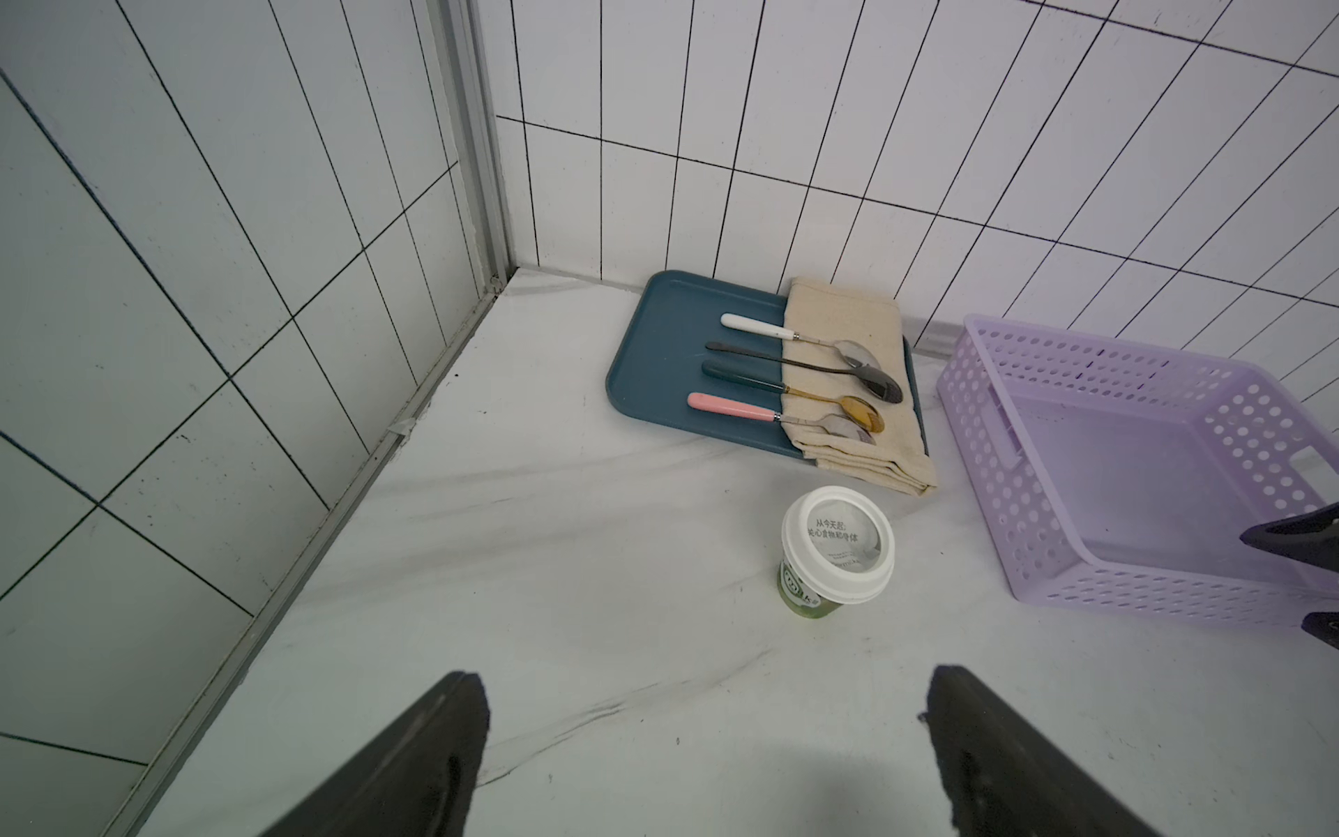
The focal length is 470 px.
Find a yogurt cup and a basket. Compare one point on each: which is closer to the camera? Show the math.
Yogurt cup: pixel (834, 570), depth ≈ 27.7 cm
Basket: pixel (1132, 448), depth ≈ 51.7 cm
Depths: 27.7 < 51.7
Answer: yogurt cup
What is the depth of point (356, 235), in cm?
36.8
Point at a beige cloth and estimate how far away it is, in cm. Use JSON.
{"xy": [830, 312], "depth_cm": 53.2}
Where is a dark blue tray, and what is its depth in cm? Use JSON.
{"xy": [653, 379], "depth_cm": 46.0}
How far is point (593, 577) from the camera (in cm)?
33.0
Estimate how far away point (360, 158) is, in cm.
35.9
